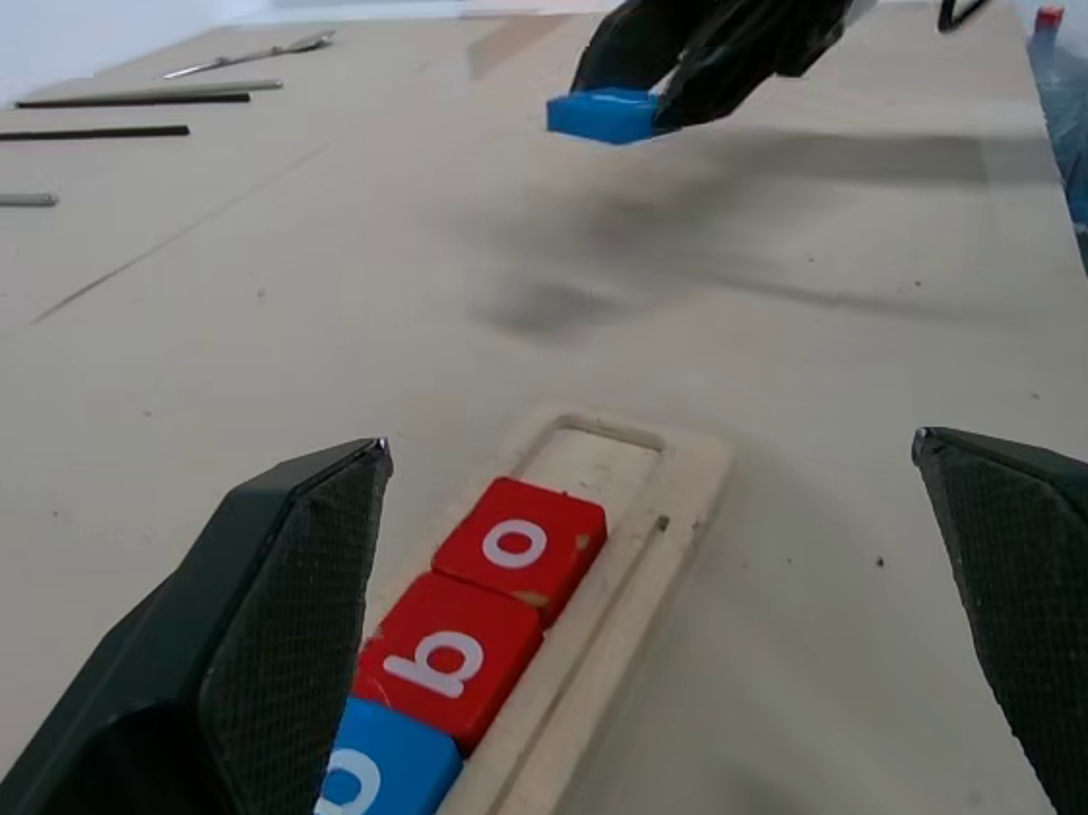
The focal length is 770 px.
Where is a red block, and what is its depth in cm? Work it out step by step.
Pixel: (445, 656)
Edge pixels: (414, 716), (482, 588)
Apparent size = sqrt((482 - 414)**2 + (716 - 588)**2) = 145 px
Actual size ~ 3.0 cm
Depth = focal length * actual size / apparent size = 770 * 3.0 / 145 = 15.9 cm
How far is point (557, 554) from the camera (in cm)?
16.9
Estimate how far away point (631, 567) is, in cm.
17.4
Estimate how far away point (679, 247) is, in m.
0.316
